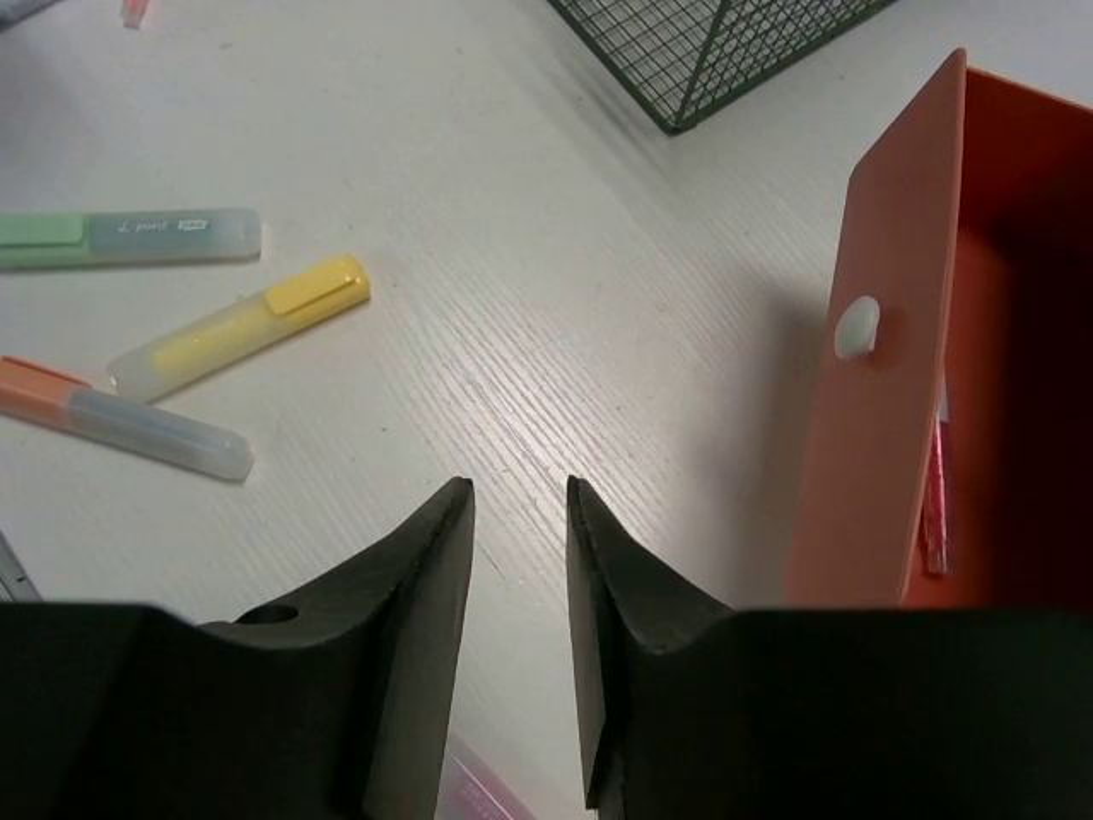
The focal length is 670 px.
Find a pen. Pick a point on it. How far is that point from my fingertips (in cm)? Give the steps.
Where the fingertips would meet: pixel (518, 494), depth ≈ 14.9 cm
Pen: pixel (55, 400), depth ≈ 27.6 cm
Forward = object depth − fingertip depth = 27.6 − 14.9 = 12.7 cm
Right of the fingertips ≈ -19.9 cm
Down from the fingertips ≈ -2.5 cm
Total distance = √(forward² + right² + down²) = √(12.7² + (-19.9)² + (-2.5)²) = 23.7 cm
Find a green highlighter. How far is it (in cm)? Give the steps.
Pixel: (36, 240)
Edges: (129, 214), (131, 263)
Size in pixels = √((131 − 129)² + (263 − 214)²) = 49 px
Physical size ≈ 2.2 cm
Distance from the camera = focal length × physical size / size in pixels = 670 × 2.2 / 49 = 30.1 cm
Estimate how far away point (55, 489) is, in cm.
28.2
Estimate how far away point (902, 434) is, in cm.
18.5
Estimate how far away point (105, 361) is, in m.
0.30
